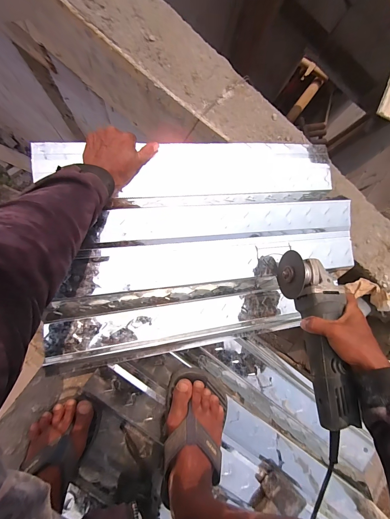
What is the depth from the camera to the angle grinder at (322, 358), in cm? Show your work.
Edge pixels: (292, 250), (346, 428)
Physical size parallel to the image plane ≈ 30.7 cm
Size in the image = √((346 - 292)² + (428 - 250)²) = 186 px
Focal length ≈ 260 px
Depth = focal length × physical size / size in the image = 260 × 30.7 / 186 = 42.9 cm
